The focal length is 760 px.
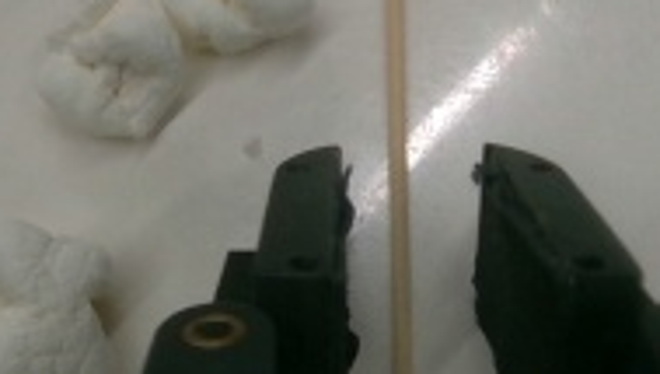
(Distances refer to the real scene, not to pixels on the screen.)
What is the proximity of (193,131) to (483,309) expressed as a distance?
54 millimetres

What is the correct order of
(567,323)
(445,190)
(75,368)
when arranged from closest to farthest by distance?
(567,323) → (75,368) → (445,190)

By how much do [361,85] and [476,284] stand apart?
0.039 meters

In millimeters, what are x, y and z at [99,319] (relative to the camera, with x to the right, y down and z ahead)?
(-35, 20, 115)

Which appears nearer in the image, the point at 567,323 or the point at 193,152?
the point at 567,323

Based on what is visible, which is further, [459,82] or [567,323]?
[459,82]

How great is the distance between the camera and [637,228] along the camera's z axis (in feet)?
0.390

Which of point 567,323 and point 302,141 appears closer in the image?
point 567,323

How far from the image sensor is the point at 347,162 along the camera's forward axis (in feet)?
0.404

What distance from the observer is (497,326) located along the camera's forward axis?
0.293 ft

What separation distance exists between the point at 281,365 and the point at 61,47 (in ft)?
0.230

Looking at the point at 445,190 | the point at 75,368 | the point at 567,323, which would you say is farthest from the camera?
the point at 445,190

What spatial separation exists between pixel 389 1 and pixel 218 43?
0.104ft

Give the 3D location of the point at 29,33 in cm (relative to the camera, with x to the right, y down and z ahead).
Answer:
(-5.3, -2.7, 13.3)

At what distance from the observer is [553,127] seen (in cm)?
12.5

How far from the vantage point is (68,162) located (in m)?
0.124

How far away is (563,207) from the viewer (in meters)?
0.083

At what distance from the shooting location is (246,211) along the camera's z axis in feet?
0.393

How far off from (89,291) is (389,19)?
68 mm

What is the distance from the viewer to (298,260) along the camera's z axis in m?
0.077

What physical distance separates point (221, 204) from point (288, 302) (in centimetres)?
4.9

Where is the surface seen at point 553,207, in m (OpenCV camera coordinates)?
(0.024, 0.002, 0.083)

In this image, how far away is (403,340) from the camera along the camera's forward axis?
11.3 cm
